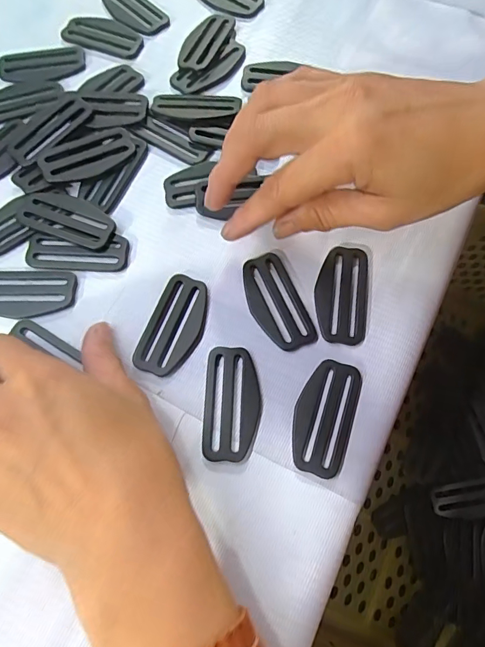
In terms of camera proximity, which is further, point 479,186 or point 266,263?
point 266,263

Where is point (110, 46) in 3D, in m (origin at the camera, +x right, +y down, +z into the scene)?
(-0.095, -0.200, 0.308)

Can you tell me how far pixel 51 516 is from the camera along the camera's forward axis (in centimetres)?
14.9

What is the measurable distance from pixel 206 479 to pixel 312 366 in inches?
3.17

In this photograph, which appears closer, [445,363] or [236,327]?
[236,327]

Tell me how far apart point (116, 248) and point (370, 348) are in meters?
0.159

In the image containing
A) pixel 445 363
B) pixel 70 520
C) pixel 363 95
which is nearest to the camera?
pixel 70 520

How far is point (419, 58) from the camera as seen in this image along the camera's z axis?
0.310 m

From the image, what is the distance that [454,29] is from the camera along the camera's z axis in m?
0.315

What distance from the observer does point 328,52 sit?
1.023 ft

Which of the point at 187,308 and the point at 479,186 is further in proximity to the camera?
the point at 187,308

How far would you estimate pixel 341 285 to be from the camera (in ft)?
0.814

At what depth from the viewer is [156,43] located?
1.023 ft

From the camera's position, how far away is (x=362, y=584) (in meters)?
0.325

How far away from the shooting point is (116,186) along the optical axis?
0.269 metres

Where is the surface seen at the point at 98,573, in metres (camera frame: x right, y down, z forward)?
(-0.049, 0.085, 0.143)

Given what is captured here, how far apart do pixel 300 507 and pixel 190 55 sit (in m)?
0.302

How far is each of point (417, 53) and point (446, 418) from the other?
290 millimetres

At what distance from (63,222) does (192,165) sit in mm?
87

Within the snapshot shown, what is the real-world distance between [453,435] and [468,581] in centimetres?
11.1

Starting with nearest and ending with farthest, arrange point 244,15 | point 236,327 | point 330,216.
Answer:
point 330,216
point 236,327
point 244,15

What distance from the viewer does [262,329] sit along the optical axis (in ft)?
0.782

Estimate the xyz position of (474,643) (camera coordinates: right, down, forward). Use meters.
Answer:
(0.177, 0.244, 0.320)
